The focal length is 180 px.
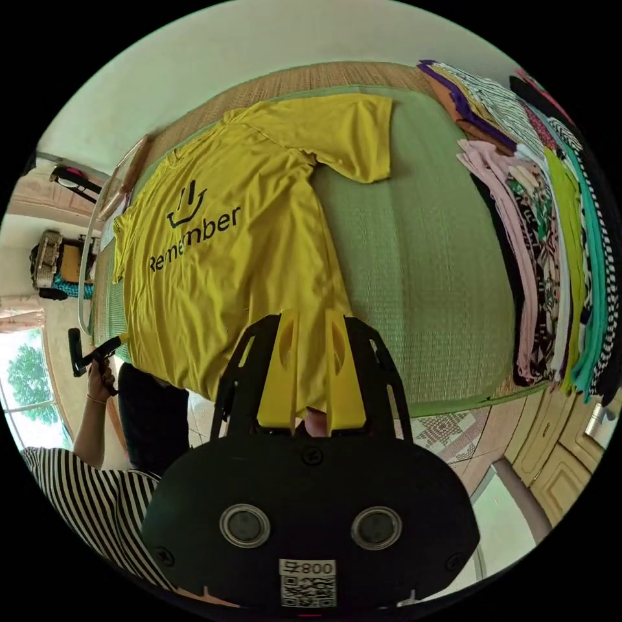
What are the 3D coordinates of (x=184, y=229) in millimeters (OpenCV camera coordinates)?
(-303, -202, 335)

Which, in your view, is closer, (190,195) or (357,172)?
(357,172)

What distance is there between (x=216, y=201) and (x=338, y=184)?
260 millimetres

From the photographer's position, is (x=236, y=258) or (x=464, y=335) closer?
(x=464, y=335)

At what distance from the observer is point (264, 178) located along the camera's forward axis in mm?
285

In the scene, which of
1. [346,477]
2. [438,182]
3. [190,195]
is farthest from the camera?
[190,195]

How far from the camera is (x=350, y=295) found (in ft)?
0.856

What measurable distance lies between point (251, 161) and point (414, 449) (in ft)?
1.577

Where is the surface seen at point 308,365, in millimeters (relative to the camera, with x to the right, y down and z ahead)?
(-8, 74, 262)

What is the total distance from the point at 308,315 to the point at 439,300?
0.198m

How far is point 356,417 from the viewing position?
6.0 centimetres

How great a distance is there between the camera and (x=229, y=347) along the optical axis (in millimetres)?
294

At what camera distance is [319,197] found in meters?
0.270

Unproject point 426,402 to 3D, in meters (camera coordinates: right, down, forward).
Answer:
(0.177, 0.134, 0.232)

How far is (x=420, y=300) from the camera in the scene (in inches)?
9.29

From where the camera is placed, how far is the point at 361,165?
24.1 centimetres

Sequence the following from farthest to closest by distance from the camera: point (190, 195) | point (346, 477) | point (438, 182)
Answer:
point (190, 195) > point (438, 182) > point (346, 477)

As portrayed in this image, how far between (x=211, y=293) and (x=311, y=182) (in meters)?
0.273

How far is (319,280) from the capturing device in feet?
0.868

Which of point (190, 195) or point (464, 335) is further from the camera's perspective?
point (190, 195)

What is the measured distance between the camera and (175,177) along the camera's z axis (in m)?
0.350

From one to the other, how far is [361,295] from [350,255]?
62 millimetres

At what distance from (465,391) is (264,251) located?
0.404 meters
